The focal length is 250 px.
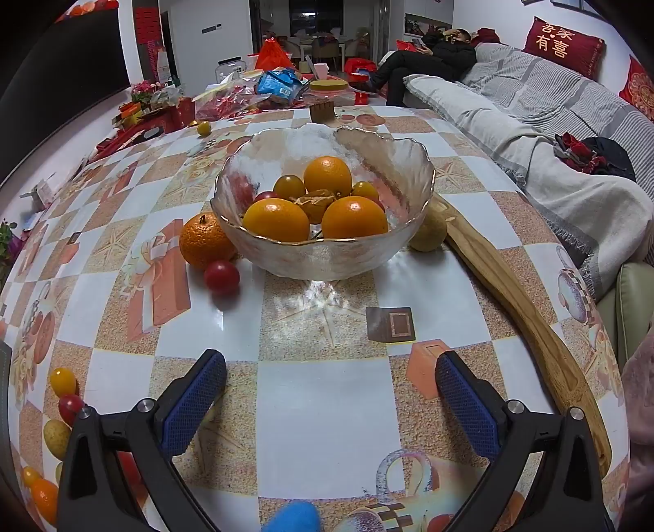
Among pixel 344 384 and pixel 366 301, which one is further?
pixel 366 301

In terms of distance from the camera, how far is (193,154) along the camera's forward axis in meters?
0.255

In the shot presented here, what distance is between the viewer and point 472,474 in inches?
3.04

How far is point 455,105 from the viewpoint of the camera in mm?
1004

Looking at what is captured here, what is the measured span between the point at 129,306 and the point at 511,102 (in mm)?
1987

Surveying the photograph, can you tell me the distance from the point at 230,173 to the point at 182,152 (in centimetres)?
21.1

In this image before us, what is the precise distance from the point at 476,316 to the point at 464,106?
1381 mm

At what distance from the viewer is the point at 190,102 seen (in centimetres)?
189.3

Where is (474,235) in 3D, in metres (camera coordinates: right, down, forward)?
(0.098, -0.030, 0.150)

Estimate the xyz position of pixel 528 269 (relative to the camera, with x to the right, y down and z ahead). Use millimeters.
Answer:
(143, -7, 140)

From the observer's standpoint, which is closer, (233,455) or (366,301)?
(233,455)

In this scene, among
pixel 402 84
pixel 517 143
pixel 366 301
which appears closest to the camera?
pixel 366 301

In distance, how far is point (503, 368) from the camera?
4.25 inches

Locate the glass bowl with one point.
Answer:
(327,254)

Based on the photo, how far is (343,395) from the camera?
106 mm

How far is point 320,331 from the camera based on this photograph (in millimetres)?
125

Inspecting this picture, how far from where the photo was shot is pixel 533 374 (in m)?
0.103

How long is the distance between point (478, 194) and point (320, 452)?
0.742 ft
